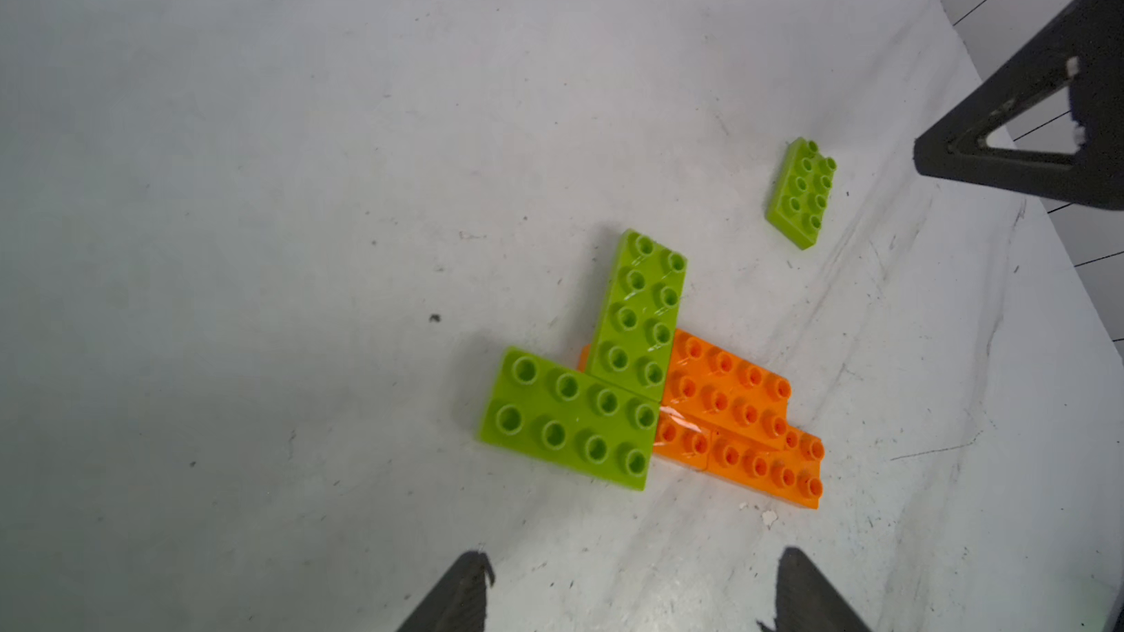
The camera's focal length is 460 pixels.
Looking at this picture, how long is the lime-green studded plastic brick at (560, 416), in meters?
0.062 metres.
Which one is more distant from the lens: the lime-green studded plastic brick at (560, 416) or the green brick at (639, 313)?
The green brick.
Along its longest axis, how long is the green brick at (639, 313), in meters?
0.060 metres.
